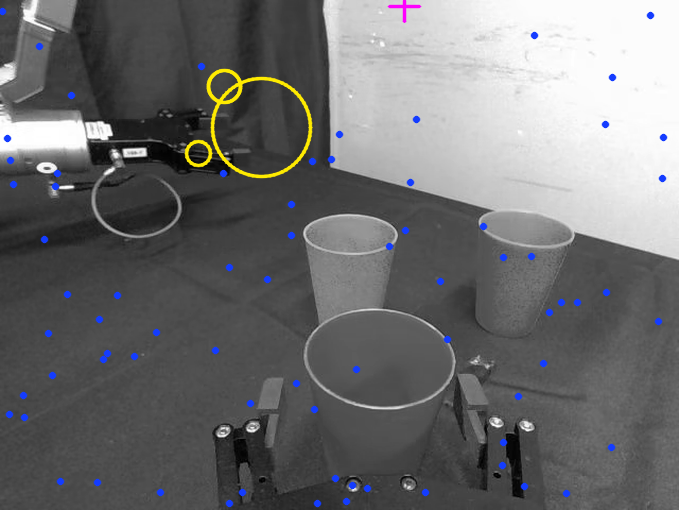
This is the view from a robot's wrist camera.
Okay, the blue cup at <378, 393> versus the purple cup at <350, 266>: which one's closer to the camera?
The blue cup.
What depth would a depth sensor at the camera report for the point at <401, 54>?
~85.2 cm.
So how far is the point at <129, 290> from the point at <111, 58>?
~58.6 cm.
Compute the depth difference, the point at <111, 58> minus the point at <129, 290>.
~37.5 cm.
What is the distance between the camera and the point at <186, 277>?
~38.7 cm.
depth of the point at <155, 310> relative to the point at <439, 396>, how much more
~18.4 cm.
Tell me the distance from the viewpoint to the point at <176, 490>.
~20.7 cm.
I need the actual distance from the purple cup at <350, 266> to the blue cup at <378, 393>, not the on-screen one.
~7.9 cm.
